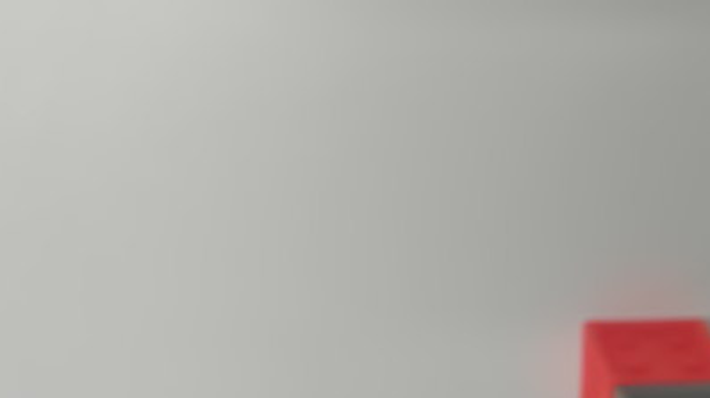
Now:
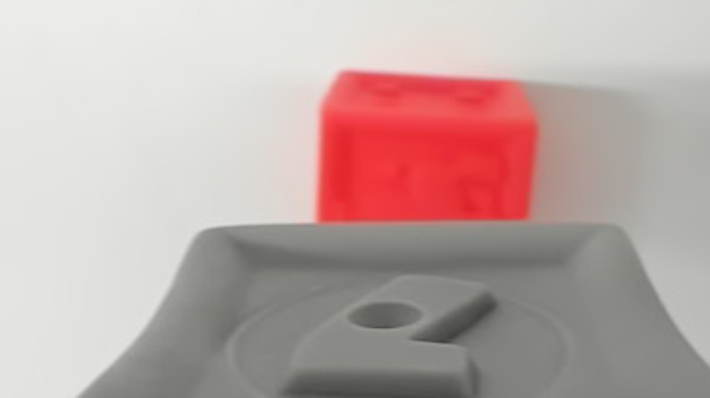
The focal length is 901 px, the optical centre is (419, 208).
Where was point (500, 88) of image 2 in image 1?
[694, 329]
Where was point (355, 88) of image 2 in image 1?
[604, 343]
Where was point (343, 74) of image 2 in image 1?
[588, 326]
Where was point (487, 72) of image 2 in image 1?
[681, 315]
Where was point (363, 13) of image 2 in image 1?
[599, 288]
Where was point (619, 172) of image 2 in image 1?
out of view
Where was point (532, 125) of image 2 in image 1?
out of view
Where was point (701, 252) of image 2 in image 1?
out of view
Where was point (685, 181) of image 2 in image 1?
out of view
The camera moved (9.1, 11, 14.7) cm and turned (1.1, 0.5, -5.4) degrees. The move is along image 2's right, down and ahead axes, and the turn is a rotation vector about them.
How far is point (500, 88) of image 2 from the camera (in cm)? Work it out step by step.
Match in image 1: (694, 329)
Lens distortion: small
Without the rotation = (694, 329) rotated by (-1.1, -0.5, 5.4) degrees = (673, 371)
Parallax in y = 371 - 88 = 283 px
Pixels from centre = 371 - 208 = 163 px
Depth = (focal length · move down - pixels from centre · move ahead) / parallax = (901 · 11 - 163 · 14.7) / 283 = (9911 - 2396.1) / 283 = 7514.9 / 283 = 26.6 cm
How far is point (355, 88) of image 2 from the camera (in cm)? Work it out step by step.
Match in image 1: (604, 343)
Lens distortion: small
Without the rotation = (604, 343) rotated by (-1.1, -0.5, 5.4) degrees = (582, 377)
Parallax in y = 377 - 88 = 289 px
Pixels from centre = 377 - 208 = 169 px
Depth = (focal length · move down - pixels from centre · move ahead) / parallax = (901 · 11 - 169 · 14.7) / 289 = (9911 - 2484.3) / 289 = 7426.7 / 289 = 25.7 cm
